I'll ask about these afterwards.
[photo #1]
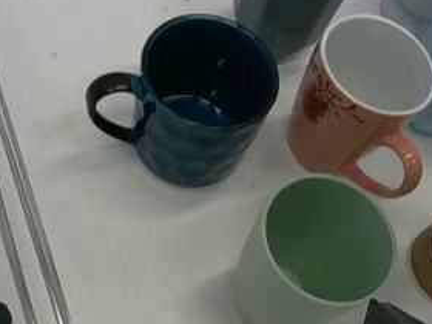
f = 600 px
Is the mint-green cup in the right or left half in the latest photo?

right

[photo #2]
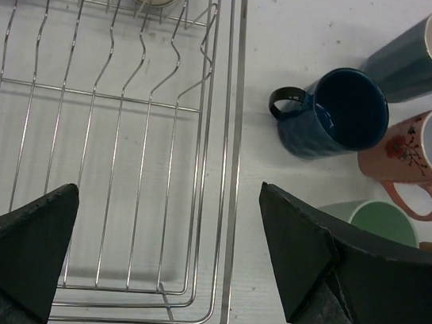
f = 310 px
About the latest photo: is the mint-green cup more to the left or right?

right

